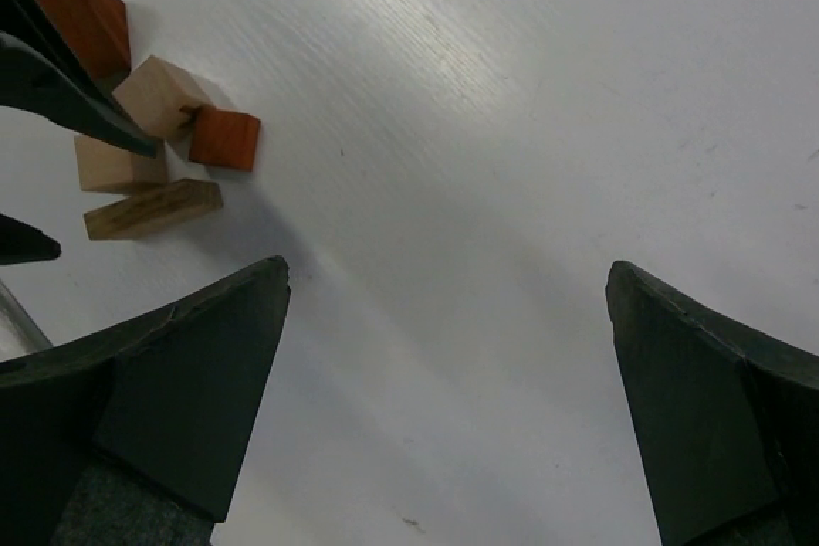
Answer true or false: the small dark brown block near (87, 14) is to the right of the reddish-brown block near (224, 135). False.
With y measured downward from the top of the image, whose center has the lower y number, the reddish-brown block near (224, 135) or the small dark brown block near (87, 14)? The small dark brown block.
Seen by the camera, which item is not farther left, the small dark brown block near (87, 14) or the reddish-brown block near (224, 135)? The reddish-brown block.
